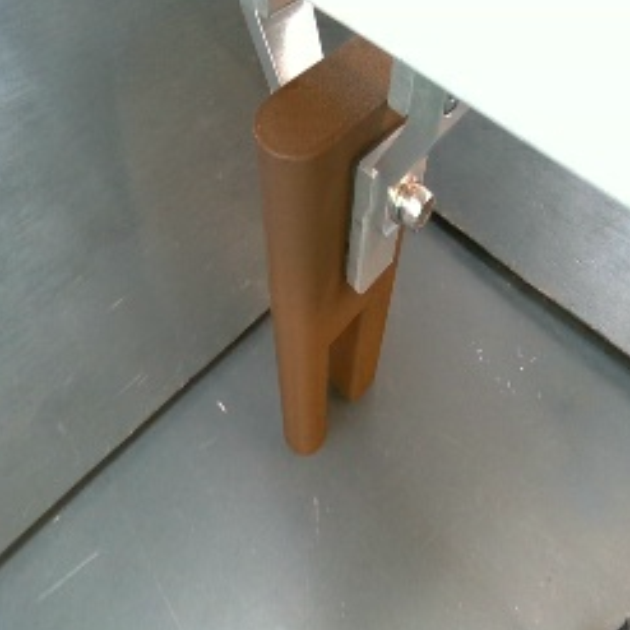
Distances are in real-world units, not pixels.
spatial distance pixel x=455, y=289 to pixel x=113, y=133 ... 22 centimeters.
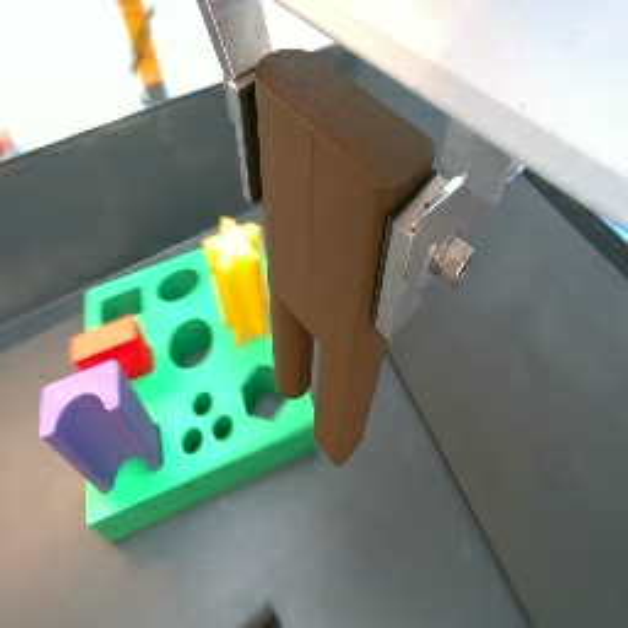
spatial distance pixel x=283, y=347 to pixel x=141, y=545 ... 29 centimeters.
